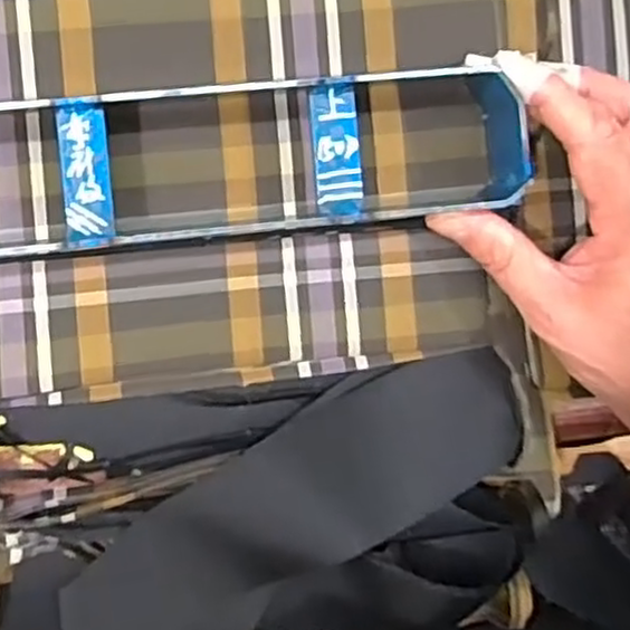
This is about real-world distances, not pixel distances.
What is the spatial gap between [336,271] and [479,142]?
90mm

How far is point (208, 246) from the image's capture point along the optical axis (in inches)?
13.45

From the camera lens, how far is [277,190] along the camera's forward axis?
34.7 cm

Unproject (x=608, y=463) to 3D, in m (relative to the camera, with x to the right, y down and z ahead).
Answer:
(0.144, 0.069, 0.443)

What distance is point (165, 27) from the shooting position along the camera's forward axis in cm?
32.2

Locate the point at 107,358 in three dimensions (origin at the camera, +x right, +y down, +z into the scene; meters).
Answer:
(-0.090, 0.017, 0.337)

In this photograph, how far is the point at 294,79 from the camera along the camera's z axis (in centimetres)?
33.9

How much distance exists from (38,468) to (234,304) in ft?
0.364

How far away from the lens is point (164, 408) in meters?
0.351

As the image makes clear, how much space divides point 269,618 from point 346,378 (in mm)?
124

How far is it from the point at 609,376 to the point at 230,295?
0.517 feet

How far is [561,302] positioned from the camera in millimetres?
346

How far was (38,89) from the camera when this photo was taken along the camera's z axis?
0.314m

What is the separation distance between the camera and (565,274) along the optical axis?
1.132 feet

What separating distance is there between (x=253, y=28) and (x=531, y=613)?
0.295 m

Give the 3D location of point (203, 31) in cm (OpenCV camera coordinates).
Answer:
(-4.9, -12.5, 32.6)

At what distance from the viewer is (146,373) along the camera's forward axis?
34.6 cm

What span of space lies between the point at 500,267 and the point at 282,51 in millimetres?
132
